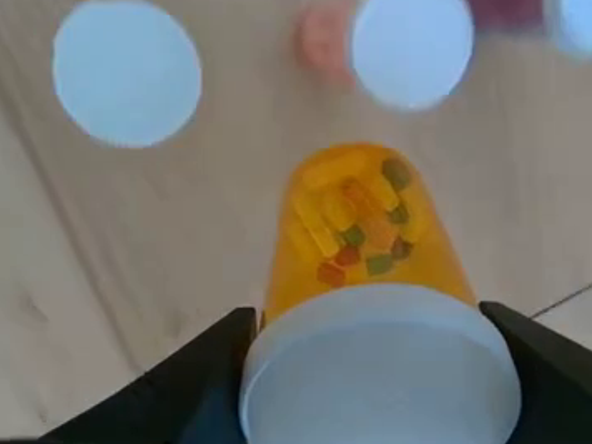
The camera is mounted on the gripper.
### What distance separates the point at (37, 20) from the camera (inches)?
I'd estimate 7.4in.

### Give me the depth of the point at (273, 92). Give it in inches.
Maybe 6.6in.

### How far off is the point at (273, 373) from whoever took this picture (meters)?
I'd estimate 0.081m.

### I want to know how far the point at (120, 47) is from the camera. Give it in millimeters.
Close to 98mm.

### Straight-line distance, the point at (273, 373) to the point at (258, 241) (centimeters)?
roughly 10.4cm

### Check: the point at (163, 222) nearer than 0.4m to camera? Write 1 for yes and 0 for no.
1

